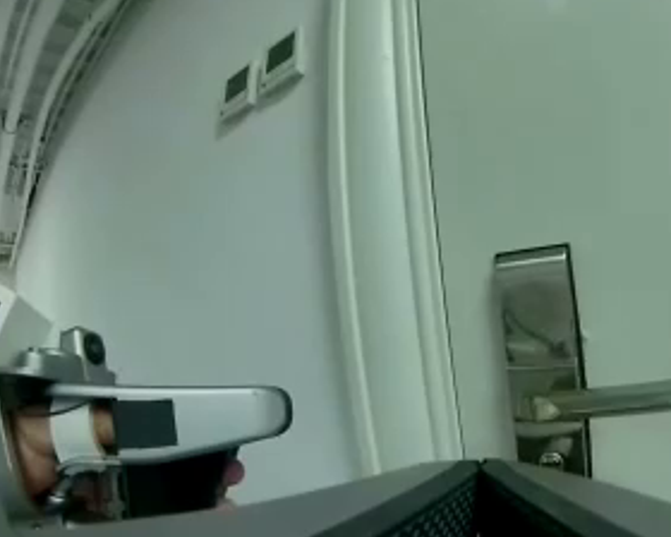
- Guess how far the lock plate seen at column 542, row 356 is from the lens. Answer in centimeters. Leave out the unit.
= 25.9
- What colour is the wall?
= White
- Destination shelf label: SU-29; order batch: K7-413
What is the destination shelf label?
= SU-29
- what is distance between the lock plate seen at column 542, row 356 and pixel column 240, row 262
Answer in centimeters. Leave out the unit.
= 44.7
- How far into the scene is pixel column 494, row 356, counting from the camera, in centimeters? Leave out the unit.
= 29.9
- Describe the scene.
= A pale wall meets a closed door with a shiny metal plate and a lever. Two small panels with dark screens are mounted high on the wall, and pipes run along the ceiling at the upper left. A silver device with a small camera, with fingers visible around it, is at the lower left, and a dark grey angular object crosses the bottom.
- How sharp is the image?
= Somewhat soft and blurry
- what depth is pixel column 274, row 236 at
Answer in centimeters. Leave out the unit.
= 51.5
